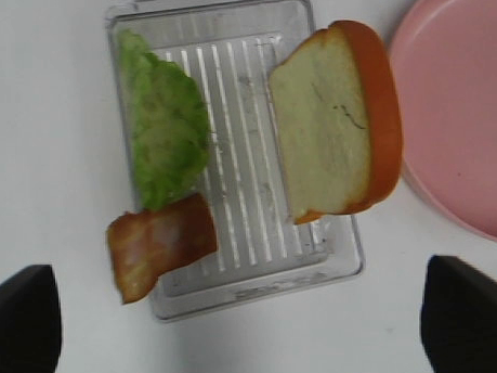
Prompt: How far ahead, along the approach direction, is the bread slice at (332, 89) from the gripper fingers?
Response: 17.6 cm

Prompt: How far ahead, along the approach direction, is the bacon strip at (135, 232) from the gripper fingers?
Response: 15.7 cm

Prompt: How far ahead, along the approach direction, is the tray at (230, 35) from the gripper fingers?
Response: 29.8 cm

